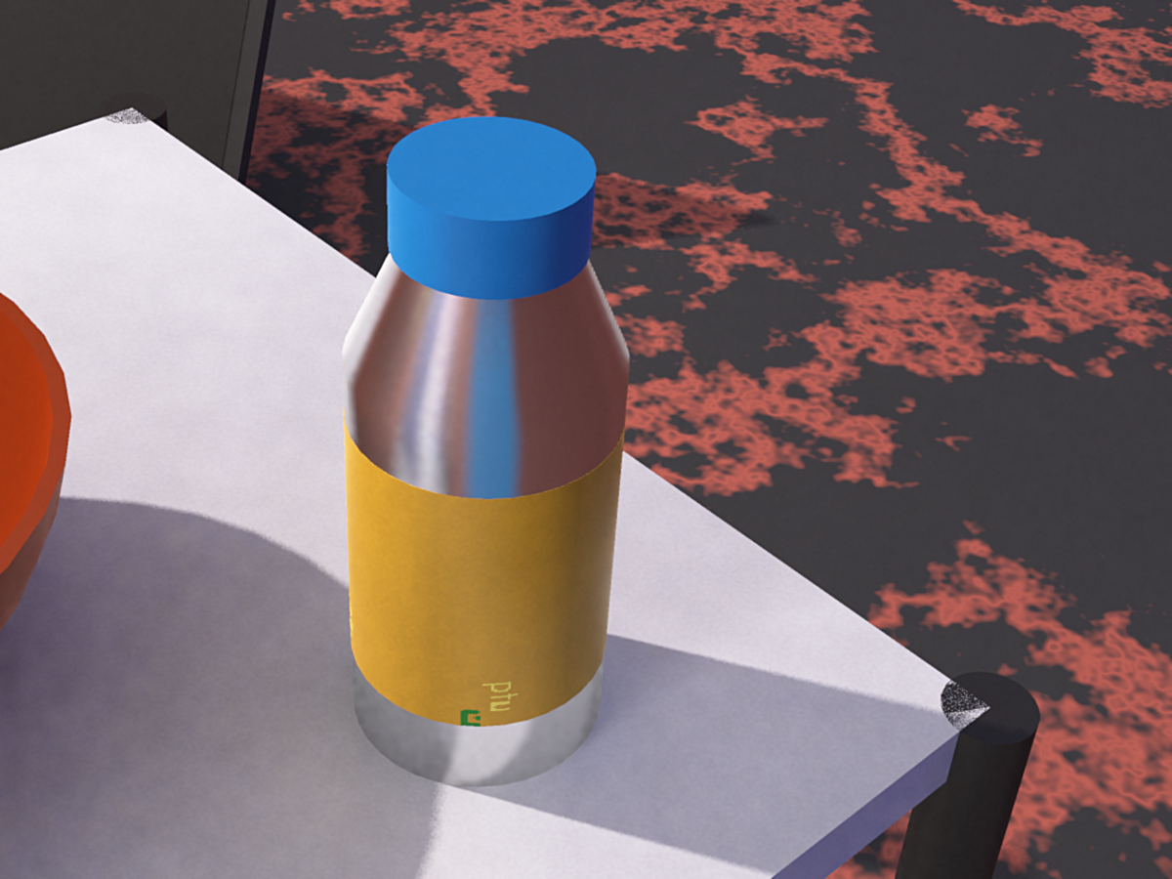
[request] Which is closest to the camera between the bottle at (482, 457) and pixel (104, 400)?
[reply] the bottle at (482, 457)
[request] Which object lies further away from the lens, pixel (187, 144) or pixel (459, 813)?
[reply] pixel (187, 144)
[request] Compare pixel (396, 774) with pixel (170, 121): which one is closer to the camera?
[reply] pixel (396, 774)
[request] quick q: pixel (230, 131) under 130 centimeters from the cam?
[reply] yes
